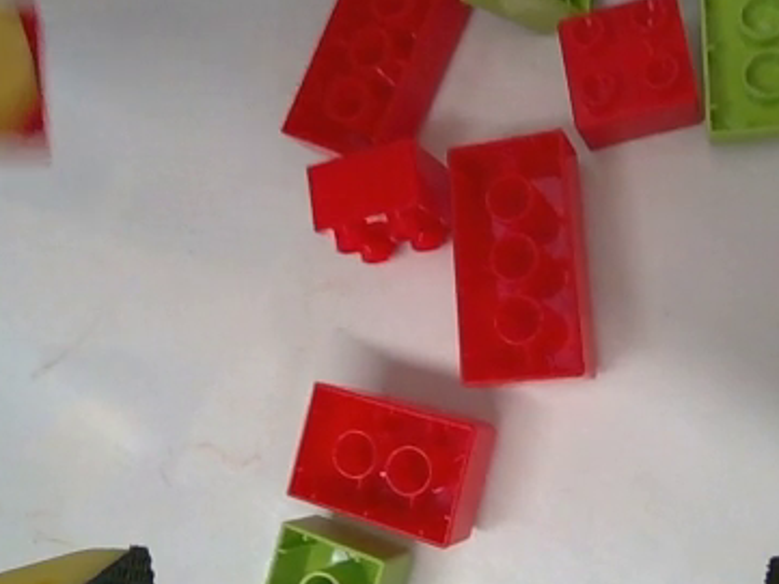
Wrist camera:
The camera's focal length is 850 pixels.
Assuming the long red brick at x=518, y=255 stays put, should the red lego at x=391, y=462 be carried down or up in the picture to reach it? up
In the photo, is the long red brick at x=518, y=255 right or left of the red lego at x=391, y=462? right
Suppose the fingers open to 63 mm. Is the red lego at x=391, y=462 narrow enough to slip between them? yes
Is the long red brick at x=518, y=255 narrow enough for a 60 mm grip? yes
